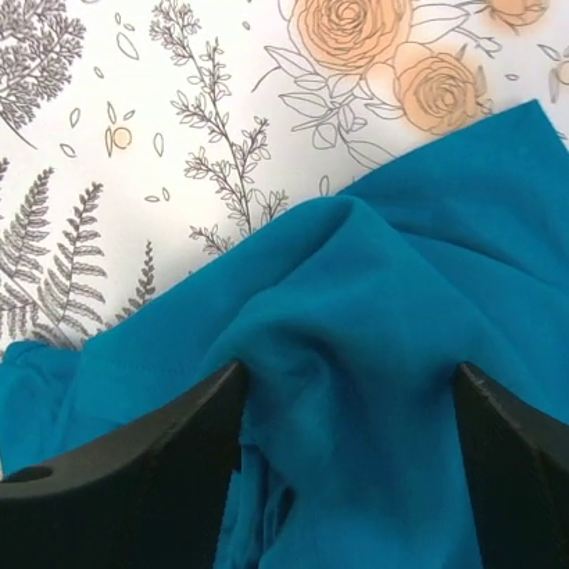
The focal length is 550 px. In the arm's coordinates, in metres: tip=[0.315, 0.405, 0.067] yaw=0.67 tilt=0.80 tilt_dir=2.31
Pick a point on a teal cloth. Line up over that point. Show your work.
Teal cloth: pixel (526, 262)
Where the gripper would land: (347, 373)
Error right in the image ≈ 0.056 m
Error up in the image ≈ 0.030 m
Image right, in the arm's axes = (cos(yaw), sin(yaw)) = (cos(0.67), sin(0.67)) = (0.784, 0.621)
Image up, in the arm's axes = (-sin(yaw), cos(yaw)) = (-0.621, 0.784)
Move = error right · image right + error up · image up = 0.056 · (0.784, 0.621) + 0.030 · (-0.621, 0.784) = (0.025, 0.058) m
Goal = tip + move = (0.315, 0.405) + (0.025, 0.058) = (0.340, 0.463) m
Distance to move = √(0.025² + 0.058²) = 0.063 m
Lined up before moving (within 0.02 m)? 0.063 ≥ 0.02, so no
